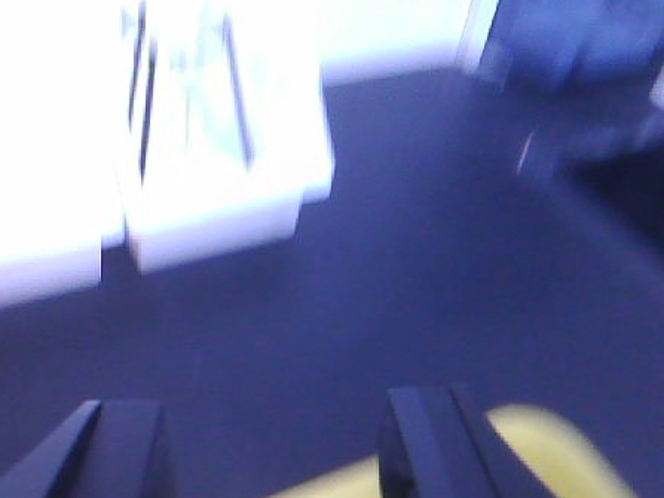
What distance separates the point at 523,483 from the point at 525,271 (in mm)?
511

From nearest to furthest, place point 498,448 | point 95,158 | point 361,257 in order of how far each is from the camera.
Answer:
1. point 498,448
2. point 95,158
3. point 361,257

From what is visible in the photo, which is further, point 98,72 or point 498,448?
point 98,72

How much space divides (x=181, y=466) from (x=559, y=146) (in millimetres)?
485

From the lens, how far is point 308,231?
1.933 feet

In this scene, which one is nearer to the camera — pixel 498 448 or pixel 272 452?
pixel 498 448

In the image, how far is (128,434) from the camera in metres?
0.103

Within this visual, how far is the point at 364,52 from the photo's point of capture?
79.6 cm

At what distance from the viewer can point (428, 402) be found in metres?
0.108

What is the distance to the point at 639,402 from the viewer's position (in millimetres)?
498

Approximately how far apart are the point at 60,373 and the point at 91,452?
38.6cm

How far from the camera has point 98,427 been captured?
104mm

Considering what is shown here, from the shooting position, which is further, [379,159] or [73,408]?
[379,159]

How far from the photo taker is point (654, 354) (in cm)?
53.3

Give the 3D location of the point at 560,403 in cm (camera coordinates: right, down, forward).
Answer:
(14.7, 10.0, 48.9)

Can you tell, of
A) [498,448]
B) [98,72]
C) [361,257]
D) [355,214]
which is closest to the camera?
[498,448]

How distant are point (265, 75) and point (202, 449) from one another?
289 millimetres

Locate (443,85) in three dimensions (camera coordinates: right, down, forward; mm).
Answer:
(116, -172, 788)

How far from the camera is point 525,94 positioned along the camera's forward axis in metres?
0.794

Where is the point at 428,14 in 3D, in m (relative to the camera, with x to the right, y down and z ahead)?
(0.103, -0.253, 0.808)

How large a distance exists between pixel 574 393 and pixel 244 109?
1.063 ft

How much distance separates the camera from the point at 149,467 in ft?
0.321

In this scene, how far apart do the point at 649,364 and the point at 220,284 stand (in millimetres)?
303
